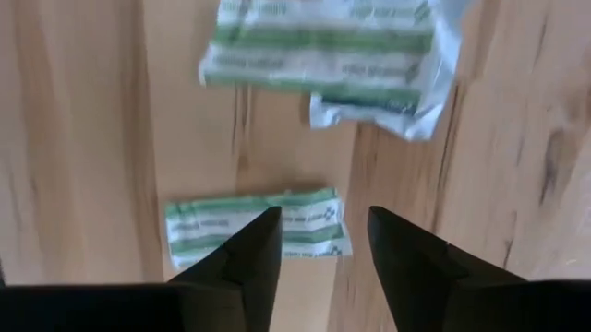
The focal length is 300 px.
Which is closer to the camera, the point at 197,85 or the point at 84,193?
the point at 197,85

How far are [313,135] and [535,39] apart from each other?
8.7 cm

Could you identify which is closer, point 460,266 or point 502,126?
point 460,266

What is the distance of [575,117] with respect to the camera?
0.11 meters

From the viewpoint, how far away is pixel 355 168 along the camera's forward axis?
127 mm

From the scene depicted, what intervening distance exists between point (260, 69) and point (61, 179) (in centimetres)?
11.3

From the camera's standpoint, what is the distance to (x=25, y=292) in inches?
1.36

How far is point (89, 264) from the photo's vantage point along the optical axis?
0.16 meters

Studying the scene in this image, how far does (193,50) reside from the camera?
0.12 m

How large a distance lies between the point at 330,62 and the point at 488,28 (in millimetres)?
58

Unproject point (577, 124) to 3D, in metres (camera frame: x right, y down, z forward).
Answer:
(0.105, -0.016, 0.113)

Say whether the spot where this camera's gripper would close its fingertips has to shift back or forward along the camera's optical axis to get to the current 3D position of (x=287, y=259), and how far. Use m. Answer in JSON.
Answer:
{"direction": "forward", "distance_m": 0.035}

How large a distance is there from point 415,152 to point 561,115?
5.5 cm

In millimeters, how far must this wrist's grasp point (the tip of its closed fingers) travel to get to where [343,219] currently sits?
27

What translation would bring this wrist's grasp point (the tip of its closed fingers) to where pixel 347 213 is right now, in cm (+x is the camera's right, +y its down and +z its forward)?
(1.0, 0.3, 2.4)

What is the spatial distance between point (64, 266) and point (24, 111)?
0.273 feet

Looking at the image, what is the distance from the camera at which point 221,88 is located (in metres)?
0.12

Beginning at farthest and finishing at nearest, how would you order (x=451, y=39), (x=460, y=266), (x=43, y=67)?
1. (x=43, y=67)
2. (x=451, y=39)
3. (x=460, y=266)

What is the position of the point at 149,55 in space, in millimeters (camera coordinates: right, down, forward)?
(-62, -45, 121)

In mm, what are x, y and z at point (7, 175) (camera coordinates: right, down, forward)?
(-145, 5, 146)

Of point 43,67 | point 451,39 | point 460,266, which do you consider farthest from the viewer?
point 43,67

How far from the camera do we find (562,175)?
11.9 centimetres

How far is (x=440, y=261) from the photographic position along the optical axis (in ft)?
0.21

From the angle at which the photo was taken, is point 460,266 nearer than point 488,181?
Yes

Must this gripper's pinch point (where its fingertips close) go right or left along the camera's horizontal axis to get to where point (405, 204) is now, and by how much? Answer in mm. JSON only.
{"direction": "right", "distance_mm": 35}

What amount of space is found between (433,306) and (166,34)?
0.13 meters

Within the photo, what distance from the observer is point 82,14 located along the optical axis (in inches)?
4.68
